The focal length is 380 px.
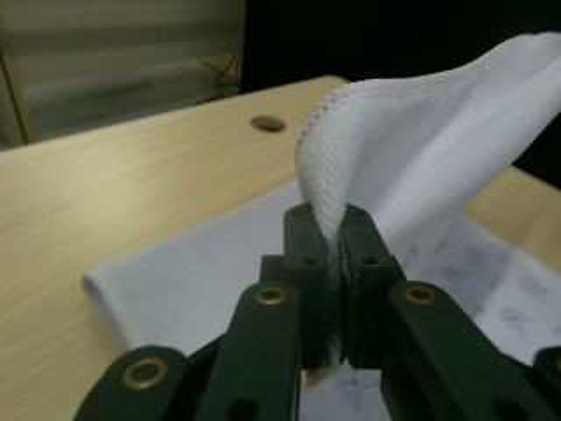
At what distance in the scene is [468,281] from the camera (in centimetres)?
35.8

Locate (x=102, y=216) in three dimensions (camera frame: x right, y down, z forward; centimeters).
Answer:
(-16.0, 0.5, 34.4)

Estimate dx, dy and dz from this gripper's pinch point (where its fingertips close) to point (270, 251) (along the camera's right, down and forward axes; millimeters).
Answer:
(-20, 30, 233)

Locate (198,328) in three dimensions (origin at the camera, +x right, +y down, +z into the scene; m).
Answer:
(-0.059, 0.086, 0.276)

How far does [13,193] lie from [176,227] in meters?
0.150

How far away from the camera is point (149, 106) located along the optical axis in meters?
1.812

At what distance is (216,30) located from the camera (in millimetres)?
1765

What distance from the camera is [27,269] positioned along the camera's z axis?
29.0 cm

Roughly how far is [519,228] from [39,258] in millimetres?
490

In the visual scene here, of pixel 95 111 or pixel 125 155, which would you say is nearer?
pixel 125 155

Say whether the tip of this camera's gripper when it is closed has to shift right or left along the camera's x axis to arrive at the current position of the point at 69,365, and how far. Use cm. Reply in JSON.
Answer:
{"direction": "left", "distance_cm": 14.6}

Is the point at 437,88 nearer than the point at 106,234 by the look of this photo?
Yes

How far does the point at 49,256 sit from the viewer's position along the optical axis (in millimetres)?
303

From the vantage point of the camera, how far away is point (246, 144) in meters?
0.478

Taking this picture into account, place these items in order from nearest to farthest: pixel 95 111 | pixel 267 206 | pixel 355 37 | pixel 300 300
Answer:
pixel 300 300 < pixel 267 206 < pixel 355 37 < pixel 95 111

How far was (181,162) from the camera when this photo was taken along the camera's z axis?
42.7 centimetres

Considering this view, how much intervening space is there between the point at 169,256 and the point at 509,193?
17.18 inches

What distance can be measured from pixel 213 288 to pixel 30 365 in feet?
0.415

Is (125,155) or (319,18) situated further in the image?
(319,18)

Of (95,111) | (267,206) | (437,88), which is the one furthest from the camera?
(95,111)

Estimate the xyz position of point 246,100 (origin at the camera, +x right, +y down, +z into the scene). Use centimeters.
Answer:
(-5.1, -16.4, 57.1)

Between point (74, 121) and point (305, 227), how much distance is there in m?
1.762

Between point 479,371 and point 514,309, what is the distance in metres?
0.352

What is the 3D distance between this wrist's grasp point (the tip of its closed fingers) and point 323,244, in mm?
18

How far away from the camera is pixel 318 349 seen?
7.9 centimetres

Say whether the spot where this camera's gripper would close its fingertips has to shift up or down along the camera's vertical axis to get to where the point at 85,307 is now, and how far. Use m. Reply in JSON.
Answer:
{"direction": "down", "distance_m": 0.062}

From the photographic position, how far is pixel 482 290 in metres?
0.354
